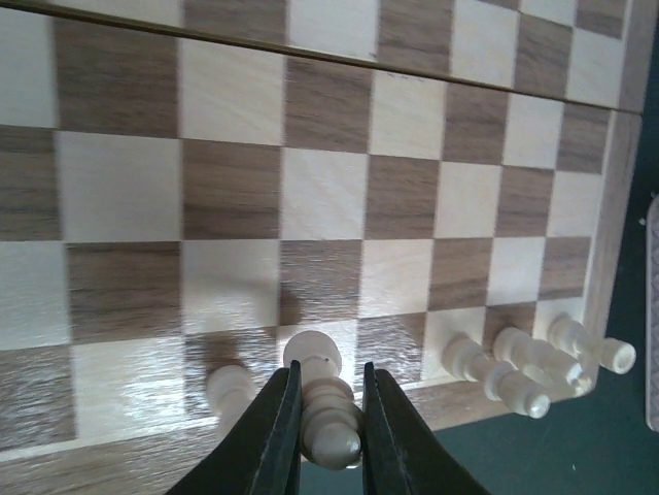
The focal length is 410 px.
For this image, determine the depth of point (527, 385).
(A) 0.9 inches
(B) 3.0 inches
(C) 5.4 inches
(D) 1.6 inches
(C)
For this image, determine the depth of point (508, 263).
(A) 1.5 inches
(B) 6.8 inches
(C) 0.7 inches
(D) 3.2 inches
(B)
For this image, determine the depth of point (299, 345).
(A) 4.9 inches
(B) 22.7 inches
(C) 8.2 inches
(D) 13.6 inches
(A)
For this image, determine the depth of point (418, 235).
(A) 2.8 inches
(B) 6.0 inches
(B)
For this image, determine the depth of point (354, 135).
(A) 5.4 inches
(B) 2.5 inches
(A)
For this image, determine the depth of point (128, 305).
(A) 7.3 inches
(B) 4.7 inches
(B)
